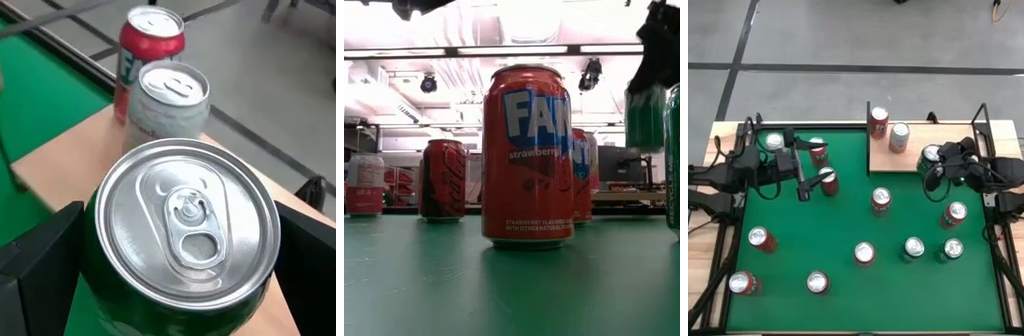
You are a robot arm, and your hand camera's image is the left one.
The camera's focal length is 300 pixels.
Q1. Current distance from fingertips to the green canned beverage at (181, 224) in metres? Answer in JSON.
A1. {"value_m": 0.025}

